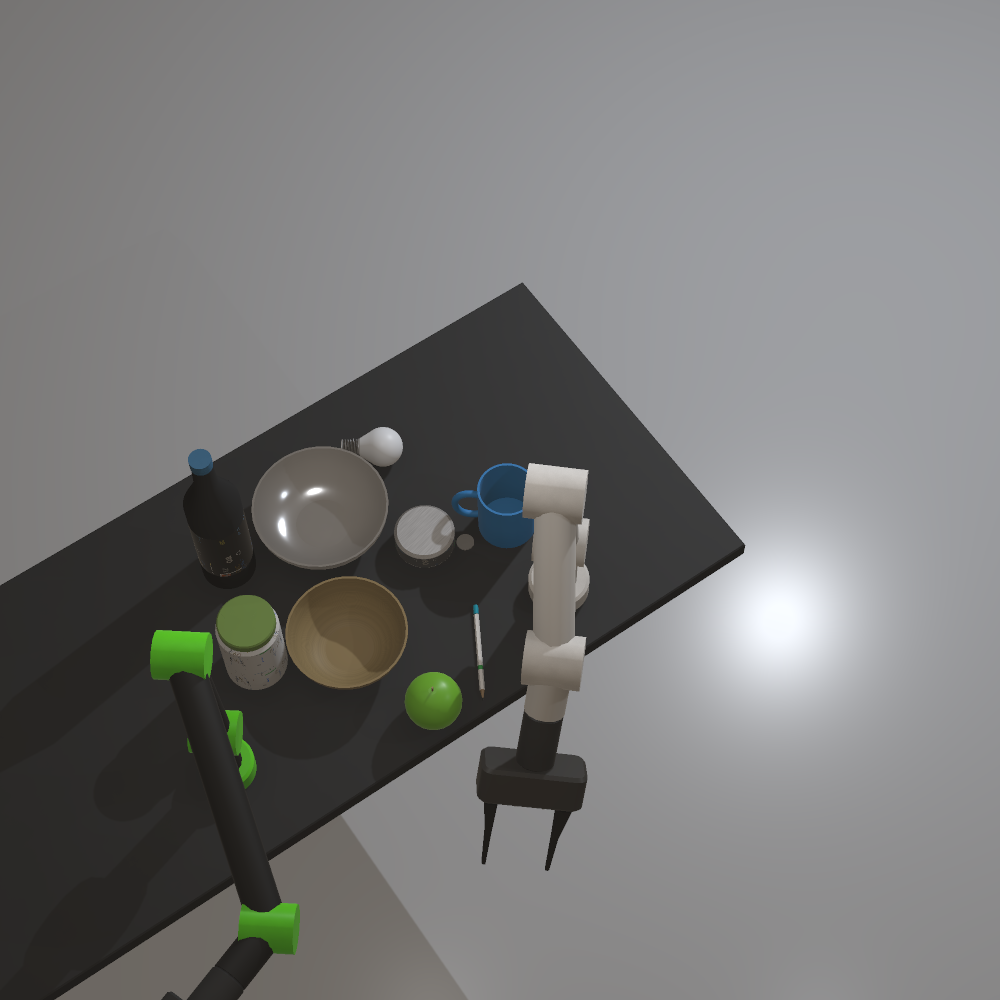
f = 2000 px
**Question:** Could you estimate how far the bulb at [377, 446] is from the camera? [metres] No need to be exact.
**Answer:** 2.8 m

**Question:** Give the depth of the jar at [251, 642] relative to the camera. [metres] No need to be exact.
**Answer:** 2.6 m

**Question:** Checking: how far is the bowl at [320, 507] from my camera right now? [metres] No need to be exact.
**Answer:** 2.9 m

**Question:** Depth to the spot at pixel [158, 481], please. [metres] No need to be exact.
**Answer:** 3.7 m

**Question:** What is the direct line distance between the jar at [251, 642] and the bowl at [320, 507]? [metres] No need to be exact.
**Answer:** 0.3 m

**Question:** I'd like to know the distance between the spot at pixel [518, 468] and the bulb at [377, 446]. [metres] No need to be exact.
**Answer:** 0.2 m

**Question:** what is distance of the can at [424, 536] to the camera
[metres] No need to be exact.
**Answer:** 2.8 m

